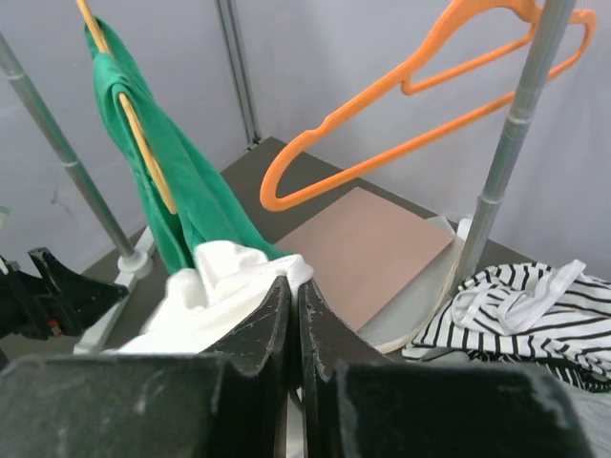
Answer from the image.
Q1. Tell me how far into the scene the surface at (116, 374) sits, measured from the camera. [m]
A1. 0.033

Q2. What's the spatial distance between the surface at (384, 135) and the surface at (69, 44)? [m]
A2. 0.557

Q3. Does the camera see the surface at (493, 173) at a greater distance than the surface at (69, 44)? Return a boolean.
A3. False

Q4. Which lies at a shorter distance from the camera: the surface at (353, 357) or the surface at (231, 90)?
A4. surface at (353, 357)

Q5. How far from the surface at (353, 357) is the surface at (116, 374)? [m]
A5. 0.050

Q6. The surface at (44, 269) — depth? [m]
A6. 0.376

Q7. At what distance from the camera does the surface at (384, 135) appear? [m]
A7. 0.716

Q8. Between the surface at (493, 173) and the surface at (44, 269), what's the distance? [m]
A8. 0.476

